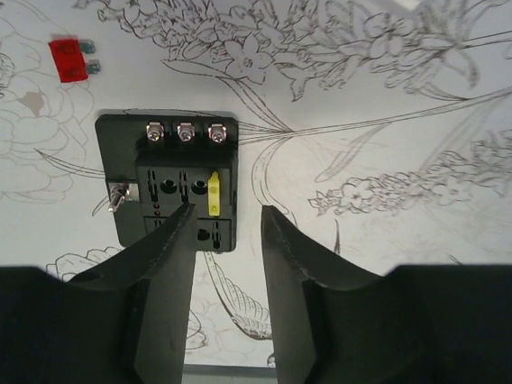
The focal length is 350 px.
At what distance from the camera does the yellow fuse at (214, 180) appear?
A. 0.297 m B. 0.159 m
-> B
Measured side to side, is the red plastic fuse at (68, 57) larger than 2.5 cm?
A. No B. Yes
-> A
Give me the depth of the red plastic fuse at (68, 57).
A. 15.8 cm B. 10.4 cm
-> A
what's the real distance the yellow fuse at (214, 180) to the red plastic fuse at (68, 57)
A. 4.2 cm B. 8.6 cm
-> B
